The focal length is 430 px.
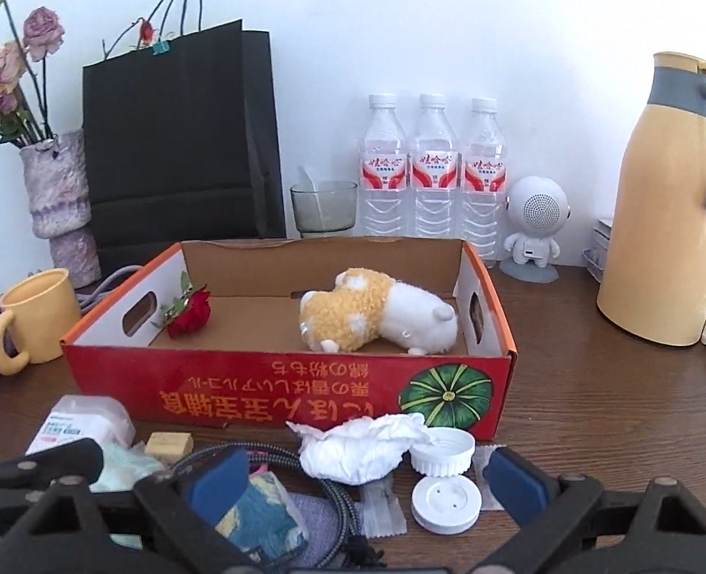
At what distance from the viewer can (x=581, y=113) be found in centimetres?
49.6

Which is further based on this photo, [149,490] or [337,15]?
[337,15]

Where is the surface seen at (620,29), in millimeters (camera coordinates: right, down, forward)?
(362, -383, 432)

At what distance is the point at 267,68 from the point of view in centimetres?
49.6

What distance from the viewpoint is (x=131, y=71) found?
0.442 metres

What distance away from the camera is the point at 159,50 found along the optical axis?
0.431 metres

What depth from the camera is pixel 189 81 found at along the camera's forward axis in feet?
1.434

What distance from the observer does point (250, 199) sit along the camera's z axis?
48.1cm

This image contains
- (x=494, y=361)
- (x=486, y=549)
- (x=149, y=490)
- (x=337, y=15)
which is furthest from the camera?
(x=337, y=15)

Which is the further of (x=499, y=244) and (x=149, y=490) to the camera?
(x=499, y=244)

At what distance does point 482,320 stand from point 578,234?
346 mm

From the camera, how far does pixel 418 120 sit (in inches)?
20.06

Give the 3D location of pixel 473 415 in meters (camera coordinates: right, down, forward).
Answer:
(0.078, 0.081, 0.257)

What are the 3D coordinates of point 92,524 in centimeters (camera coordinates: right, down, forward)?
(-5.0, 4.2, 6.0)

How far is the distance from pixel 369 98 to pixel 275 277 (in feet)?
0.833

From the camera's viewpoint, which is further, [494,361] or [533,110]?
[533,110]

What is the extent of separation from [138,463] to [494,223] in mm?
481

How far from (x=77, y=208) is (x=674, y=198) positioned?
2.436 feet

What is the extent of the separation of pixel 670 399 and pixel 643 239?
167 millimetres

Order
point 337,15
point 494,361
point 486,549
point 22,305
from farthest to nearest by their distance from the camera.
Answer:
1. point 337,15
2. point 22,305
3. point 494,361
4. point 486,549

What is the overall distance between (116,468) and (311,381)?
129mm

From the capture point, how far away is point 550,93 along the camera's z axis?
49.3cm

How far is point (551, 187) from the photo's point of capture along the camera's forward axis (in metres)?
0.490
